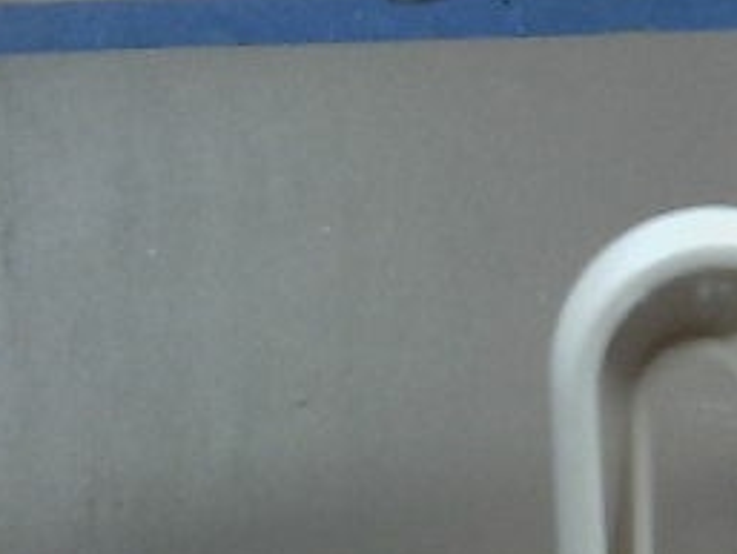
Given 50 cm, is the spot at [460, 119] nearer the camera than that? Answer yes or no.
Yes
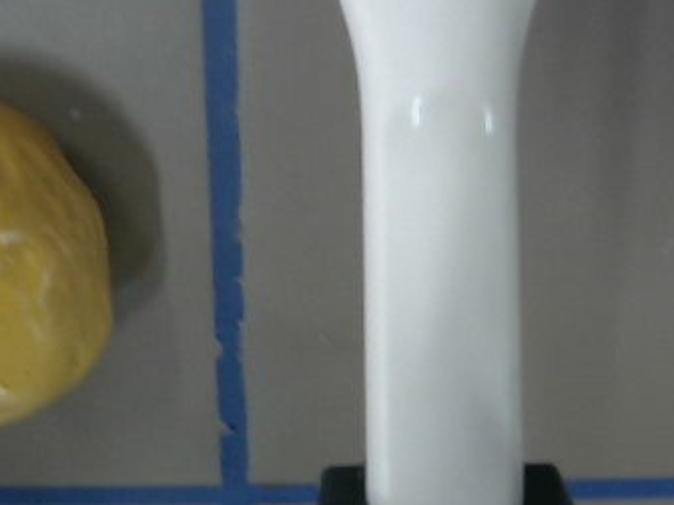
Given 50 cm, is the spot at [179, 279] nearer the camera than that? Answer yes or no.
Yes
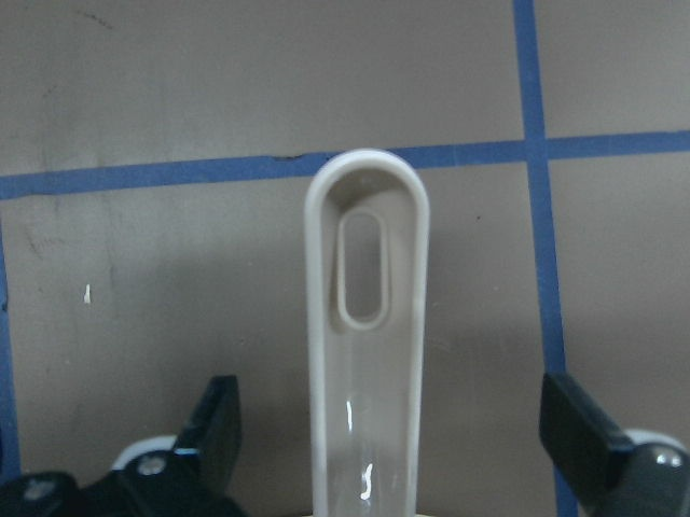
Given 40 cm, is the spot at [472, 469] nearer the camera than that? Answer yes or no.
Yes
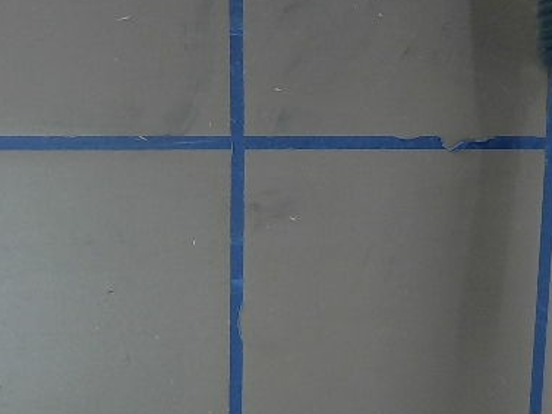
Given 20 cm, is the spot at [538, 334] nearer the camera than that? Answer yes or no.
No
